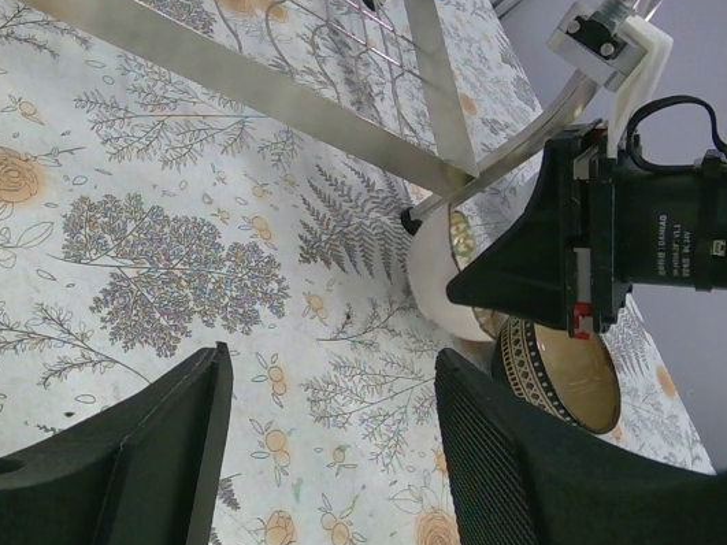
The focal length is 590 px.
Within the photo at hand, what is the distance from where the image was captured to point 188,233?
32.3 centimetres

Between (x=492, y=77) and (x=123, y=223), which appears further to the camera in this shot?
(x=492, y=77)

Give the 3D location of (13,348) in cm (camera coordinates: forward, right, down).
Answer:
(23.7, -14.6, 3.2)

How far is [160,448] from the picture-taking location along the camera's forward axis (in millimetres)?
90

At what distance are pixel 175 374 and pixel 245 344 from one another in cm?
20.3

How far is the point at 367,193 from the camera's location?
1.493 feet

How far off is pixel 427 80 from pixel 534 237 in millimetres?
213

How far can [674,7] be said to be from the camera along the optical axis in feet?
2.46

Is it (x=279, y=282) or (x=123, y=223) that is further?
(x=279, y=282)

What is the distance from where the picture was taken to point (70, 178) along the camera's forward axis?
287 millimetres

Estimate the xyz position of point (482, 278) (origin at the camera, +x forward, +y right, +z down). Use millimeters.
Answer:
(343, 68, 4)

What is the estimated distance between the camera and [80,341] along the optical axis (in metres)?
0.26

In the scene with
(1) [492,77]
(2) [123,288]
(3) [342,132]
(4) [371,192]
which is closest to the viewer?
(2) [123,288]

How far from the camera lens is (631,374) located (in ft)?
2.11

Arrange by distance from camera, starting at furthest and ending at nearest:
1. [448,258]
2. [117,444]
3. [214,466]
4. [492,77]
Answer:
[492,77], [448,258], [214,466], [117,444]

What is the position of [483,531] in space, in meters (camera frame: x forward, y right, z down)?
(0.096, 0.020, 0.042)

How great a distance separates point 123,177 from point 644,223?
0.26 meters

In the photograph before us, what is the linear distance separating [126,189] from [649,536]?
1.002 feet

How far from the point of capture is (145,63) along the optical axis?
0.35m

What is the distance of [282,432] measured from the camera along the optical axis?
0.31 meters

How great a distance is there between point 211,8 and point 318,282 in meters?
0.22

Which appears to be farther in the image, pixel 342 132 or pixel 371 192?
pixel 371 192

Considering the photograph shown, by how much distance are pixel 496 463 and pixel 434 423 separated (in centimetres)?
31.6
